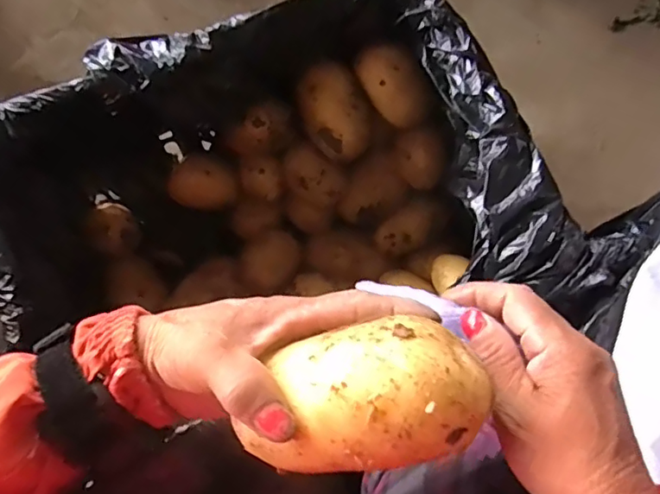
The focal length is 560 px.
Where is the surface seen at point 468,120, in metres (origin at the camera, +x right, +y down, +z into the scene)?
(0.135, -0.123, 0.546)

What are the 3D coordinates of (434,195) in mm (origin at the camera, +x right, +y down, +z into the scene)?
(131, -64, 699)

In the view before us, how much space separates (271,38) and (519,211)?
0.956 feet

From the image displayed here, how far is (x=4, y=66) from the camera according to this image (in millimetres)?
913

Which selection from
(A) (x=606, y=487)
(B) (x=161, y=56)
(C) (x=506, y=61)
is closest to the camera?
(A) (x=606, y=487)

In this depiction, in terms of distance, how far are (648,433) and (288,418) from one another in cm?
31.7

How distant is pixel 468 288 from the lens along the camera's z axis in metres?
0.277

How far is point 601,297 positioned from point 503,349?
0.890 feet

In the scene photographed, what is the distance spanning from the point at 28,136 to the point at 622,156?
0.811m

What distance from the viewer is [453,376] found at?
0.212 metres

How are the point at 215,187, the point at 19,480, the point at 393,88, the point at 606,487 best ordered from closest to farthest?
the point at 606,487 → the point at 19,480 → the point at 393,88 → the point at 215,187

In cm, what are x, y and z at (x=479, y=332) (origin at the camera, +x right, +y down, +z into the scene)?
(6.9, 4.0, 26.1)

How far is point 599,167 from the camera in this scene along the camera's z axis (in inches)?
33.74

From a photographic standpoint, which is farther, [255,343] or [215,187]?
[215,187]

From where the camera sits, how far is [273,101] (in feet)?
2.045

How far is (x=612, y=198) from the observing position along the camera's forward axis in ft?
2.735

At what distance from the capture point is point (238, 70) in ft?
1.868

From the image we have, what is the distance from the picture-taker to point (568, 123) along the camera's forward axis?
0.883 meters

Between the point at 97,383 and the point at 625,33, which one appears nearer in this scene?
the point at 97,383

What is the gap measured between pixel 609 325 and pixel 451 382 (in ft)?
1.031

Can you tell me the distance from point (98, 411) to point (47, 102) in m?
0.381

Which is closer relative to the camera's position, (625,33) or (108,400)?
(108,400)

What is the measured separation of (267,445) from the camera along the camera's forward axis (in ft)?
0.790
